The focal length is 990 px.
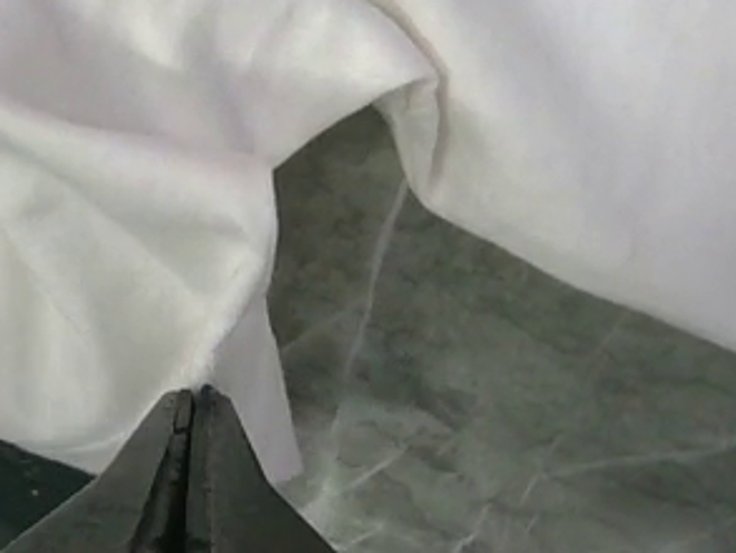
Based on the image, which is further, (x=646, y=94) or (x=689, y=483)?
(x=689, y=483)

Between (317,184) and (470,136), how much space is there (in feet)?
0.114

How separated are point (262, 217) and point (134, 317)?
0.032 meters

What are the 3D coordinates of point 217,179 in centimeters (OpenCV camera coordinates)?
(-2.5, -1.6, 15.8)

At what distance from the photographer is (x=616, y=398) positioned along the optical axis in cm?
19.2

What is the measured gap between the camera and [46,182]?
0.168 m

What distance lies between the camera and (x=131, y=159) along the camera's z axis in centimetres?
16.1

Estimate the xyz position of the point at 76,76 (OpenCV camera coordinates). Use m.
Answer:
(-0.052, -0.035, 0.170)

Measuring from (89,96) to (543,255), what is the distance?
0.085 meters

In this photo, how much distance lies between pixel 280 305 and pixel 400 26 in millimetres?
63

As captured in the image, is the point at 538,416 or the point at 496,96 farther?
the point at 538,416

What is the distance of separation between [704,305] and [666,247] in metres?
0.012

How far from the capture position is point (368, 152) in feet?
0.626

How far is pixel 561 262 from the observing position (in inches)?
7.04

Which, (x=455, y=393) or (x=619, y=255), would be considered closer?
(x=619, y=255)

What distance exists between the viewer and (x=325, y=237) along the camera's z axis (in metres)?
0.199

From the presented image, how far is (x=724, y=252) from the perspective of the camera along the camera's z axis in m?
0.174

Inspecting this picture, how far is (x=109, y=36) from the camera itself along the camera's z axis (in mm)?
171

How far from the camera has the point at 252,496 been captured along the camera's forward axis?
0.331 ft

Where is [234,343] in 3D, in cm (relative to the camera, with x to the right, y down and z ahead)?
(-2.3, 1.1, 16.4)

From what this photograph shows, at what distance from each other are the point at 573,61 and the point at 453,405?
0.071 m
